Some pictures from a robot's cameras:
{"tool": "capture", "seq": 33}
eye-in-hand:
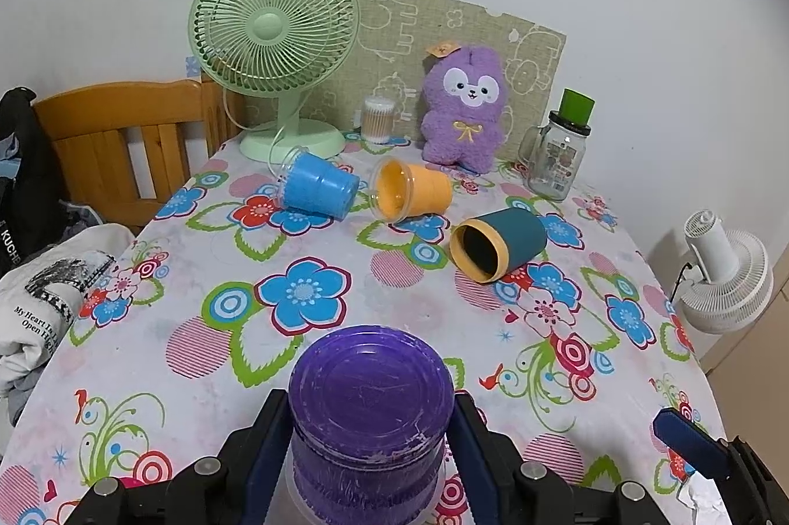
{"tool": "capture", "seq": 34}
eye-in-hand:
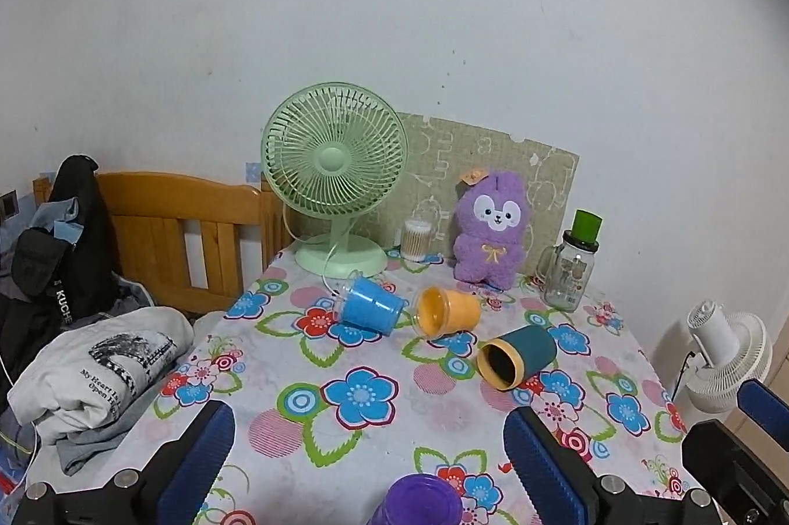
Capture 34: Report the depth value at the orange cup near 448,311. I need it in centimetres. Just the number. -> 46
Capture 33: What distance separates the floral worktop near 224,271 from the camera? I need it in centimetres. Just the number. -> 33
